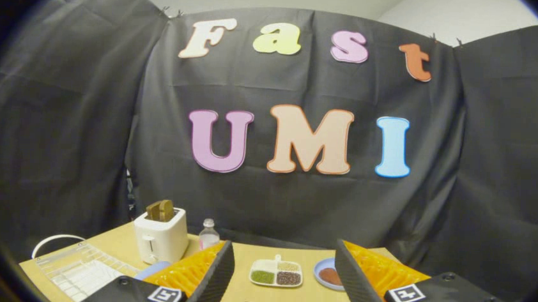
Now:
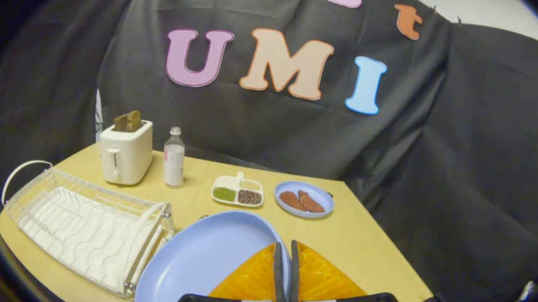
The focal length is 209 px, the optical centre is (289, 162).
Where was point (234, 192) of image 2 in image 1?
[273, 274]
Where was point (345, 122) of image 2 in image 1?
[378, 190]
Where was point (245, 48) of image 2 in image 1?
[267, 128]
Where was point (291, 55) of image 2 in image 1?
[313, 131]
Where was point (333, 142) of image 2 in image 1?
[370, 212]
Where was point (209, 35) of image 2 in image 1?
[229, 116]
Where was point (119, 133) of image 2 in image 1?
[152, 221]
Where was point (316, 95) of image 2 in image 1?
[345, 168]
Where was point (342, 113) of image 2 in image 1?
[374, 182]
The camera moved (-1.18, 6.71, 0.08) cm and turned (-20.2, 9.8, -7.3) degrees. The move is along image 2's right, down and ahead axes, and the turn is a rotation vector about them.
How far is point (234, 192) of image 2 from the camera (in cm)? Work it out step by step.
Match in image 1: (273, 274)
Lens distortion: too large to triangulate
Estimated depth ≈ 59.0 cm
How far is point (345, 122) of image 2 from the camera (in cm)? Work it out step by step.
Match in image 1: (378, 190)
Lens distortion: too large to triangulate
Estimated depth ≈ 87.5 cm
